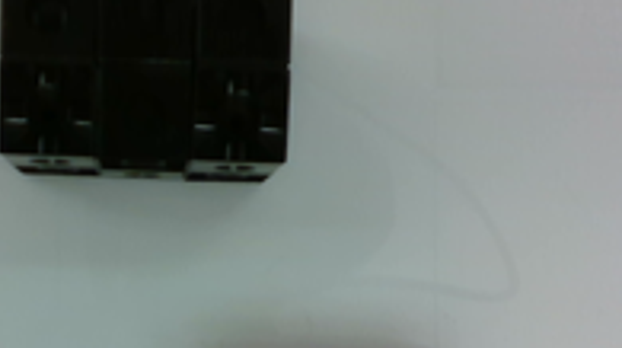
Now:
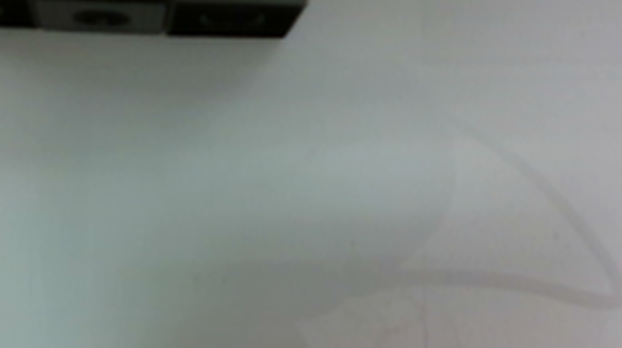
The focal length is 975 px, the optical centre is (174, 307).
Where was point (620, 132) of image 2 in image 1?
[486, 248]
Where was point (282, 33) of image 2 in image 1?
[260, 182]
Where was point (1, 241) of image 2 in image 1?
[73, 315]
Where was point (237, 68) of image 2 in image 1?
[230, 204]
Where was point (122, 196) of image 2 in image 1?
[153, 286]
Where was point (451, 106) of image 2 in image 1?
[372, 230]
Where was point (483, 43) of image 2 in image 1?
[394, 188]
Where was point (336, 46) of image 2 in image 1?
[296, 190]
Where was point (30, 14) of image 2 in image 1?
[97, 173]
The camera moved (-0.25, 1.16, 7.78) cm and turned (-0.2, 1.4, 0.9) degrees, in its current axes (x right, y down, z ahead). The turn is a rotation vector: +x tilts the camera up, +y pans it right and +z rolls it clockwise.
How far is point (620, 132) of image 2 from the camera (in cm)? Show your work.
In image 1: (486, 248)
Lens distortion: small
Without the rotation = (486, 248) rotated by (0.2, -1.4, -0.9) degrees = (459, 240)
Disparity in x = 459 - 620 = -161 px
Pixels from centre = 459 - 174 = 285 px
Depth = (focal length × move right - pixels from centre × move ahead) / disparity = (975 × (-0.25) - 285 × 7.78) / (-161) = (-243.75 - 2217.3) / (-161) = -2461.05 / (-161) = 15.3 cm
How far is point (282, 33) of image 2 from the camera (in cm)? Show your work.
In image 1: (260, 182)
Lens distortion: small
Without the rotation = (260, 182) rotated by (0.2, -1.4, -0.9) degrees = (234, 178)
Disparity in y = 178 - 33 = 145 px
Pixels from centre = 178 - 307 = -129 px
Depth = (focal length × move down - pixels from centre × move ahead) / disparity = (975 × 1.16 - (-129) × 7.78) / 145 = (1131 - (-1003.62)) / 145 = 2134.62 / 145 = 14.7 cm
